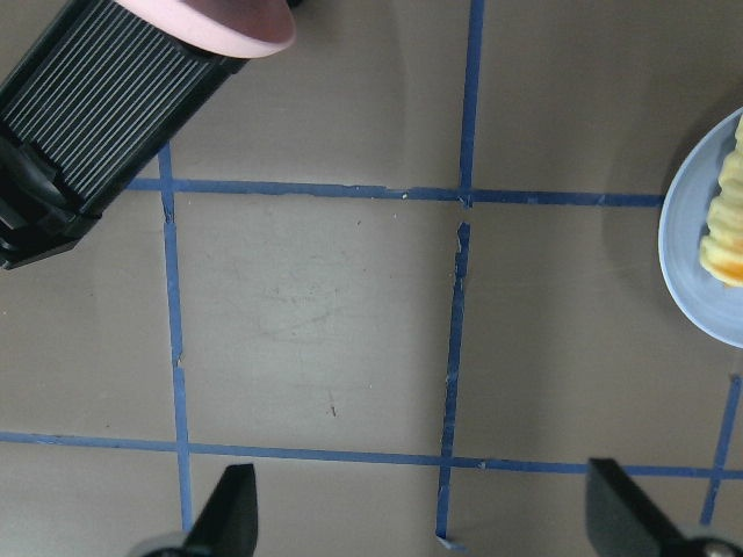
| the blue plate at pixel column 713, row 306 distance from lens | 43.1 cm |
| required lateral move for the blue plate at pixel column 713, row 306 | Right |
